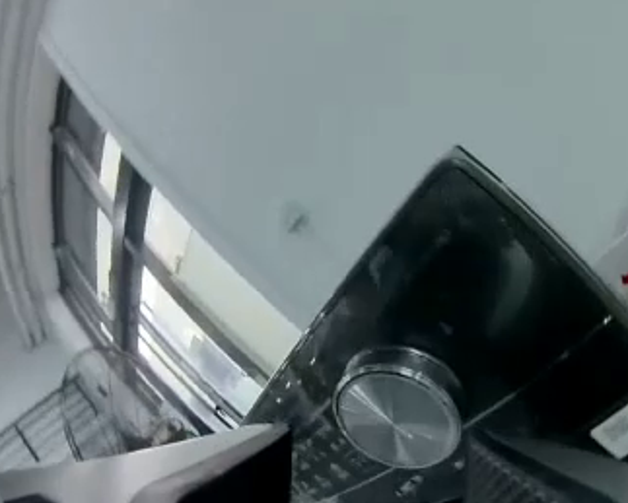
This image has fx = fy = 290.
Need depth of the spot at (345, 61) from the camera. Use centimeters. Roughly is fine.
About 85 centimeters from the camera.
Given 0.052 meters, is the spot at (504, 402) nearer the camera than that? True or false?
False
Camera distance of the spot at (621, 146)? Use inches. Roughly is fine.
I'd estimate 20 inches.
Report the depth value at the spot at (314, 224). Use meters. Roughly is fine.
1.08 meters, roughly.
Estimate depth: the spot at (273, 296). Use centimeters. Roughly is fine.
Estimated at 125 centimeters.
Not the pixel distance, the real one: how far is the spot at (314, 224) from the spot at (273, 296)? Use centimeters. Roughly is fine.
Close to 38 centimeters.
